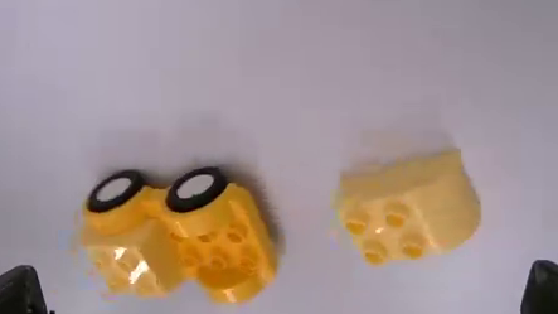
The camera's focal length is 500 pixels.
<question>would the block at (407, 207) be more than 0.02 metres across
Reply YES or NO.</question>
<answer>YES</answer>
<question>How far does the block at (407, 207) lie from the point of view of this shot?</question>
<answer>around 0.177 metres</answer>
